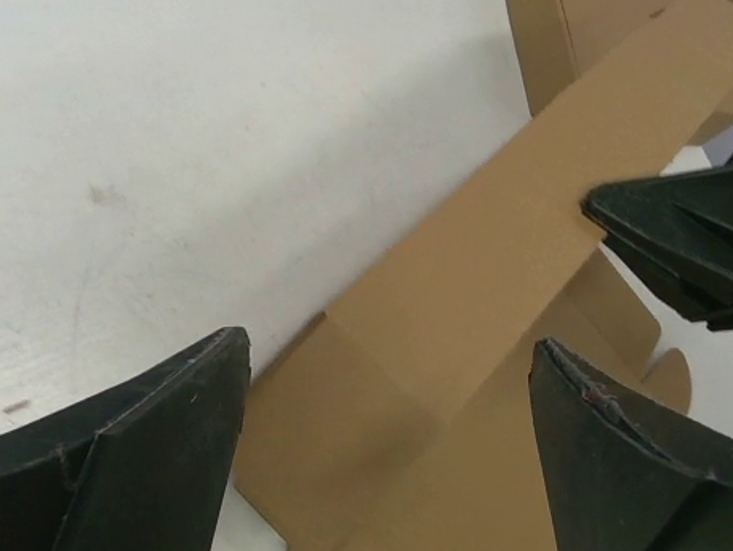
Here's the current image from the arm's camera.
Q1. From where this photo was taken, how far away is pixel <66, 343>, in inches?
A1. 14.2 in

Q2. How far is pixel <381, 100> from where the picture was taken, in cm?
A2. 50.6 cm

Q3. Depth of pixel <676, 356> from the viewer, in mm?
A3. 569 mm

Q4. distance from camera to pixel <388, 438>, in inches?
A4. 8.1 in

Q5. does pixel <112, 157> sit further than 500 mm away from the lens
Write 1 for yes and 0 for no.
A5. 0

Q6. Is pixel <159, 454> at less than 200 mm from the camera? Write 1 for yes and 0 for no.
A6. 1

